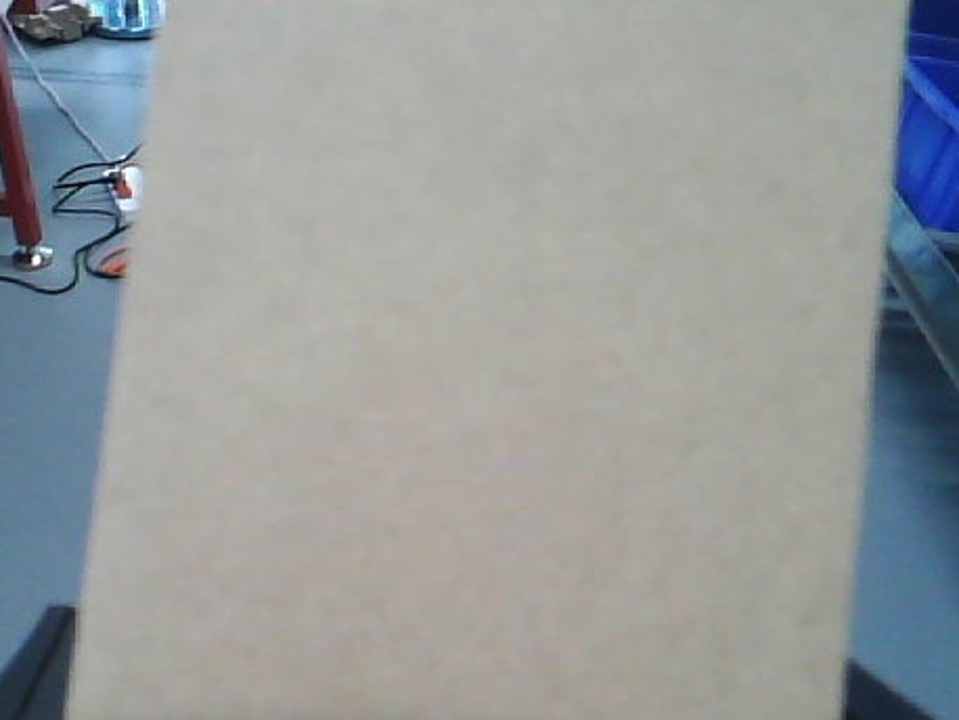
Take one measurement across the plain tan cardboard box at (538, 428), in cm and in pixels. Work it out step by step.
Physical size ≈ 5.4 cm
Endpoints: (114, 388), (858, 459)
Size in the image = √((858 - 114)² + (459 - 388)²) = 747 px
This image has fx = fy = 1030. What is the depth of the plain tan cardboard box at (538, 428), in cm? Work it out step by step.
Depth = focal length · physical size / size in the image = 1030 · 5.4 / 747 = 7.4 cm
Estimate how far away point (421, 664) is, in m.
0.07
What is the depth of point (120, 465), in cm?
7.5
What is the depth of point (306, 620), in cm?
7.4
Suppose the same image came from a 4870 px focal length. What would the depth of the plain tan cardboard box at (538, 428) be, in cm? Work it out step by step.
Depth = focal length · physical size / size in the image = 4870 · 5.4 / 747 = 35.2 cm
